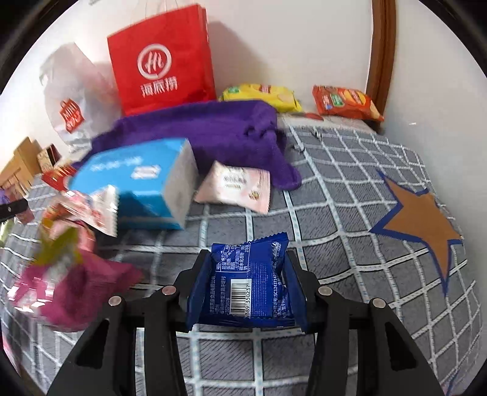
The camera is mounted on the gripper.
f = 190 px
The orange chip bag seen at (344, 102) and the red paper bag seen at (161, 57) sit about 43.8 cm from each other.
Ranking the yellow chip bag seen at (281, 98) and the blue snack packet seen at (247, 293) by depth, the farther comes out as the yellow chip bag.
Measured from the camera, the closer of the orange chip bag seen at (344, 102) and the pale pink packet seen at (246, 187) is the pale pink packet.
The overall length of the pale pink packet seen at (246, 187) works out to 7.5 cm.
